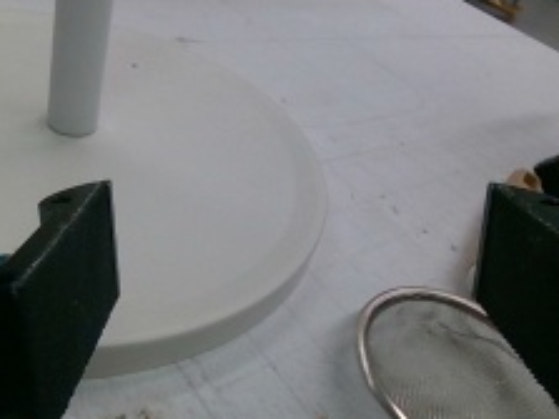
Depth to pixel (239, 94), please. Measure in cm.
about 27.4 centimetres
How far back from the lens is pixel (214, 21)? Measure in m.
about 0.374 metres
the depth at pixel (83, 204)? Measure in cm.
about 8.5 centimetres
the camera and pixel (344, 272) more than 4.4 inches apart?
yes
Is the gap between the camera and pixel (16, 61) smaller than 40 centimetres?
yes
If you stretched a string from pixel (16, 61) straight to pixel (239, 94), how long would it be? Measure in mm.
about 105 millimetres
